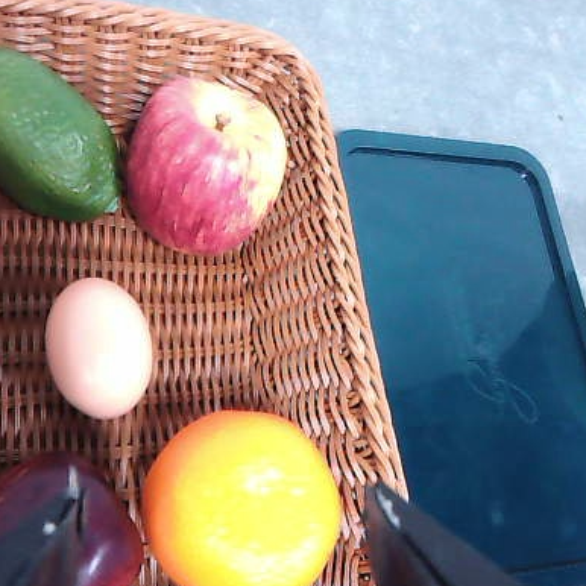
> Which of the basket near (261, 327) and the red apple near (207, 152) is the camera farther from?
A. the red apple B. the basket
B.
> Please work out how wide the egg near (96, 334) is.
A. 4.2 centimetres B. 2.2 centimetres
A.
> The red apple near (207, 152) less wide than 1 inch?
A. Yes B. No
B.
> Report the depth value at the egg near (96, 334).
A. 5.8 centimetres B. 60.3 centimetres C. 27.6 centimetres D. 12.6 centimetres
C.
